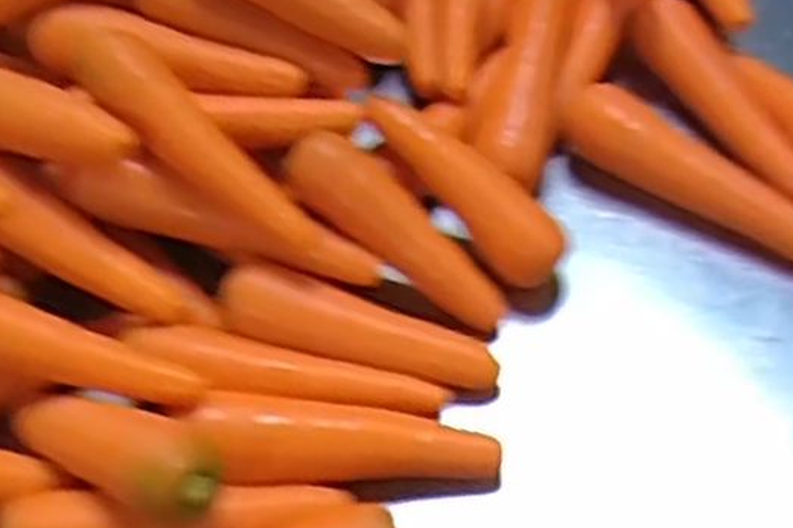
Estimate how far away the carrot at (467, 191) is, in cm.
65.6
